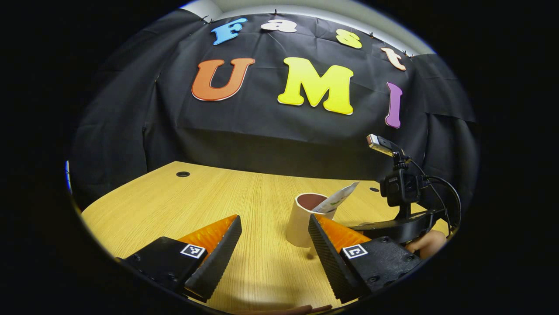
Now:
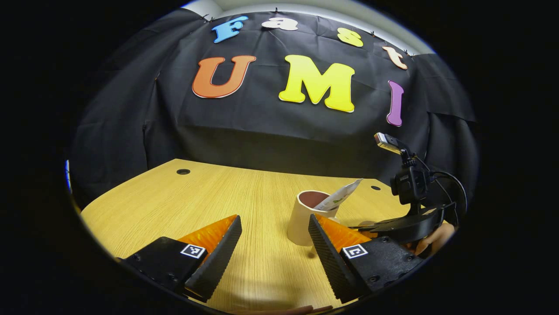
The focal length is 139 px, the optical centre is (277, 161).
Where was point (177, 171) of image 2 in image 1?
[177, 174]
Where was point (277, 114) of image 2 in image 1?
[276, 117]
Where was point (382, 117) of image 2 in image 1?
[380, 119]
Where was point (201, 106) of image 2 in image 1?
[200, 109]
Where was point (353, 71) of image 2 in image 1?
[351, 73]
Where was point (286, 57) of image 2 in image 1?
[285, 60]
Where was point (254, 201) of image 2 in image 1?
[254, 203]
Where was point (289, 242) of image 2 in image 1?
[288, 243]
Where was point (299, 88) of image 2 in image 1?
[298, 90]
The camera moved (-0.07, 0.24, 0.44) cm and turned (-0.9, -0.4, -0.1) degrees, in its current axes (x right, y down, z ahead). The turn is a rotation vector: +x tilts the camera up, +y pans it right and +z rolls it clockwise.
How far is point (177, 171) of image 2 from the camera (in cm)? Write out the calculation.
Match in image 1: (177, 174)
Lens distortion: too large to triangulate
Depth ≈ 40.9 cm
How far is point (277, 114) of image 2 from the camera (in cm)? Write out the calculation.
Match in image 1: (276, 117)
Lens distortion: too large to triangulate
Depth ≈ 53.7 cm
